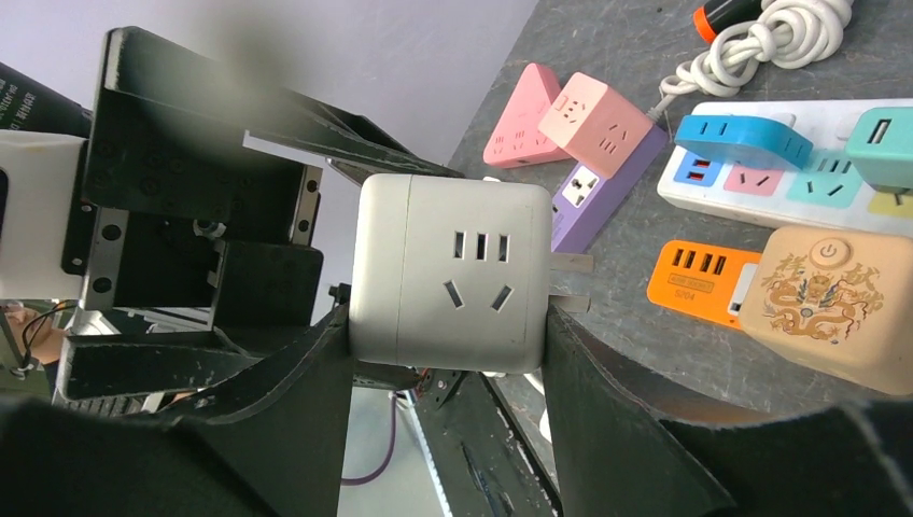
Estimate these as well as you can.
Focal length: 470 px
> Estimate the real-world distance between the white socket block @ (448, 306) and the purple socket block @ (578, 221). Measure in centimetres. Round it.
33
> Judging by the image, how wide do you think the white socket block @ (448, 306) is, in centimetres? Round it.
6
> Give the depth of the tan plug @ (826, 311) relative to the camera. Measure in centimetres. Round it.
19
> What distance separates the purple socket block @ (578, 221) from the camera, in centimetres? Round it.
43
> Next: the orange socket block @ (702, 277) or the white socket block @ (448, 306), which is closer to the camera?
white socket block
